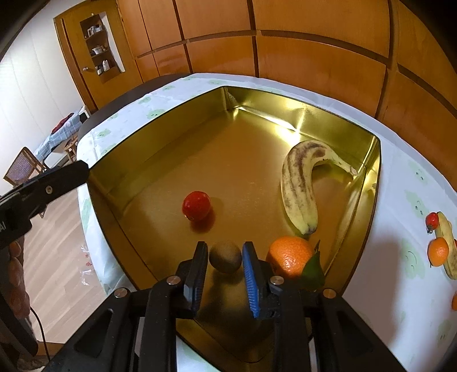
Question: Ignore everything else; how wide is the red tomato at (196, 205)? Answer in a sentence.
Answer: The red tomato at (196, 205) is approximately 2.9 cm in width.

Question: For my depth test, please say which of the gold tin at (160, 160) and the spotted banana at (299, 189) is the farther object. Answer in a sentence.
Answer: As for the gold tin at (160, 160) and the spotted banana at (299, 189), the farther away is the gold tin.

Question: Which is the far one, the red tomato at (196, 205) or the green leaf at (312, 269)? Answer in a sentence.
Answer: Between the red tomato at (196, 205) and the green leaf at (312, 269), the object deeper in the scene is the red tomato.

Question: Depth of the brown kiwi at (225, 255) from the viewer? Answer in a sentence.
Answer: The camera's distance to the brown kiwi at (225, 255) comes out to 11.3 cm.

Question: In three-dimensional space, how far apart are the brown kiwi at (225, 255) and the green leaf at (312, 269)? Answer in a sentence.
Answer: Measured point to point, the brown kiwi at (225, 255) and the green leaf at (312, 269) are 5.9 cm apart.

